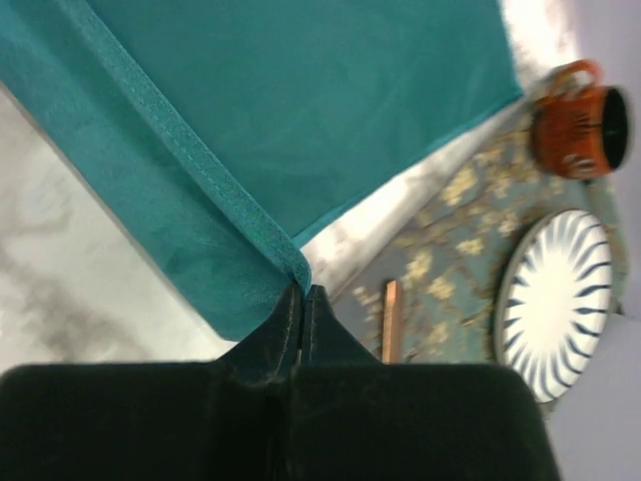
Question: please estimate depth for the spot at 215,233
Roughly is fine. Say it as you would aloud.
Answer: twenty centimetres

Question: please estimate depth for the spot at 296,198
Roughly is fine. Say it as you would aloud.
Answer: twenty-five centimetres

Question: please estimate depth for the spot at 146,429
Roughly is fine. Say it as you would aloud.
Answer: three centimetres

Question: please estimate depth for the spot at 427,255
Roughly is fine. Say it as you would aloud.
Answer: thirty-one centimetres

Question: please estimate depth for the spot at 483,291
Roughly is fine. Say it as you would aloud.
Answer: thirty-five centimetres

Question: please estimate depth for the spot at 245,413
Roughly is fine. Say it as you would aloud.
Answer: five centimetres

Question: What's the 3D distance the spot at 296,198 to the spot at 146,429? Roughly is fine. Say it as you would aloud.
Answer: twenty-two centimetres

